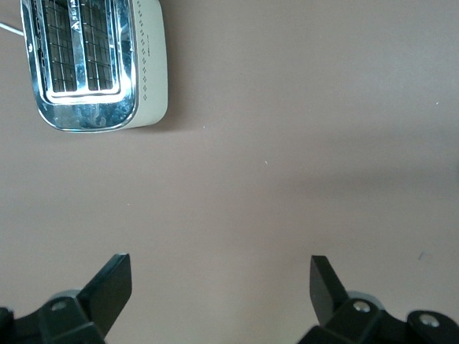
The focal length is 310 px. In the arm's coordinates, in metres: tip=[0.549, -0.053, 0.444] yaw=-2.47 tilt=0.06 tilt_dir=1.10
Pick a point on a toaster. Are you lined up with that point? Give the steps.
Toaster: pixel (92, 49)
Spot straight below the gripper: (246, 164)
Gap right in the picture ≈ -0.215 m
Gap up in the picture ≈ 0.194 m
Picture right, in the arm's axes = (cos(yaw), sin(yaw)) = (cos(-2.47), sin(-2.47)) = (-0.783, -0.622)
Picture up, in the arm's axes = (-sin(yaw), cos(yaw)) = (0.622, -0.783)
Move = gap right × picture right + gap up × picture up = -0.215 × (-0.783, -0.622) + 0.194 × (0.622, -0.783) = (0.289, -0.018) m
New position = tip + move = (0.549, -0.053) + (0.289, -0.018) = (0.838, -0.071) m
Length of the move = √(0.289² + (-0.018)²) = 0.290 m
Lined up (within 0.02 m)? 0.290 ≥ 0.02, so no
